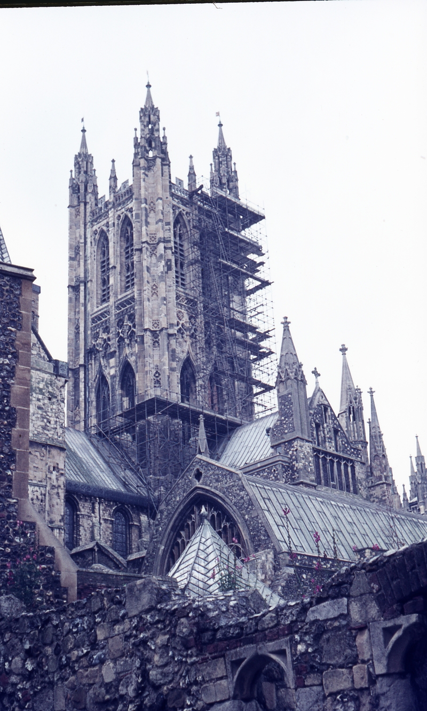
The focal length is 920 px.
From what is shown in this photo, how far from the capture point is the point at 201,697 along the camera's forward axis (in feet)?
26.9

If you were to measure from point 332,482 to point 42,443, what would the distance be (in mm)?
16061

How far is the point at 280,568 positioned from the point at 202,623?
15513 mm

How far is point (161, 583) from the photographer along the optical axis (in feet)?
29.2

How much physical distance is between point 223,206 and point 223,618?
4783 centimetres

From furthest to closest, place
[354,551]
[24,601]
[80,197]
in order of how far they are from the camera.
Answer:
1. [80,197]
2. [354,551]
3. [24,601]

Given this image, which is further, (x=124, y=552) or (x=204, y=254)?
(x=204, y=254)

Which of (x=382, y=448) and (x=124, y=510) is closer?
(x=124, y=510)

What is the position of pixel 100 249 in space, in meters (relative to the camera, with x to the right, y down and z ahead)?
(-6.54, -6.16, 53.12)

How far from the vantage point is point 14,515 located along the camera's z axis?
12273mm

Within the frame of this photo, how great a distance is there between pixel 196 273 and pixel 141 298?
4.43 meters

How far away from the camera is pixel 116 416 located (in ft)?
147

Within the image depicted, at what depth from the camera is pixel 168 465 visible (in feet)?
136

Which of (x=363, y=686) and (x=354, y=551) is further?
(x=354, y=551)

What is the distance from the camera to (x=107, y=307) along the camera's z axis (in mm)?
50125

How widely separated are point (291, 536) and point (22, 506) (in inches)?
536

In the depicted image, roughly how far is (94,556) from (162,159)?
29.9 m

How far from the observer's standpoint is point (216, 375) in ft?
162

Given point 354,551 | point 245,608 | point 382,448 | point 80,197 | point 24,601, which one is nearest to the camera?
point 245,608

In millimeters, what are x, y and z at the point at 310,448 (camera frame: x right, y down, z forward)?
(3956, 3793, 37438)

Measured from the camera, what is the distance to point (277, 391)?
39.2 m

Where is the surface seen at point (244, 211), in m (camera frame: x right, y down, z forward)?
(1.89, -8.71, 55.38)

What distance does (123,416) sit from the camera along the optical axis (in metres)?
45.1
